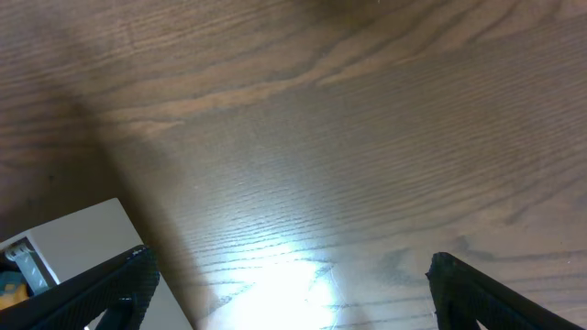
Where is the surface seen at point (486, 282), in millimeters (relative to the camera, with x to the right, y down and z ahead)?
(47, 29, 71)

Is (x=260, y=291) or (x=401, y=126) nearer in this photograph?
(x=401, y=126)

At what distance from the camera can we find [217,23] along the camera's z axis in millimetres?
290

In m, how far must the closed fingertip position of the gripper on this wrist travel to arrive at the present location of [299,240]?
0.220

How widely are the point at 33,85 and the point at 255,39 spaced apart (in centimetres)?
24.0

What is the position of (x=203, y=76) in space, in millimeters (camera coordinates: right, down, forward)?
(-88, -87, 297)

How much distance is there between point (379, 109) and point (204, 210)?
0.675 ft

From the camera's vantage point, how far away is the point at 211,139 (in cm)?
30.4

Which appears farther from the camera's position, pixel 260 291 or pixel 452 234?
pixel 260 291

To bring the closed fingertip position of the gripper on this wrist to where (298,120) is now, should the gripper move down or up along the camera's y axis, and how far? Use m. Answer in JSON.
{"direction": "up", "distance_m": 0.078}

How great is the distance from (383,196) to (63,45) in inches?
14.22

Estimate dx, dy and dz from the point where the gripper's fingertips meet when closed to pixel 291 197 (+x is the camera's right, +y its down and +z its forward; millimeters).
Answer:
(1, 0, 210)

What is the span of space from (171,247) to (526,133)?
1.230 feet

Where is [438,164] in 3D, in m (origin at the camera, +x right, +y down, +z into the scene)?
(0.145, 0.001, 0.291)

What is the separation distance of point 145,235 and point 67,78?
0.600ft

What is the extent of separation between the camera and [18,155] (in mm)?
320

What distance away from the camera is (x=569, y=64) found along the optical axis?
272 mm

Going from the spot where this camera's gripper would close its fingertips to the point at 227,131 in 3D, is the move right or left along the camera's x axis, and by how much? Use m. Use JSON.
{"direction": "left", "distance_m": 0.064}

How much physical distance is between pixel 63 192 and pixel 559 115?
0.508 metres

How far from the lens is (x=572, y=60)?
0.271 meters

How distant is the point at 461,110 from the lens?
28.3 cm

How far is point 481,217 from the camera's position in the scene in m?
0.294

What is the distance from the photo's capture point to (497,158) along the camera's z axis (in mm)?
286

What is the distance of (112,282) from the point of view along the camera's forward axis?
0.247 ft

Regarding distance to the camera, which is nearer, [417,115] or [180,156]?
[417,115]
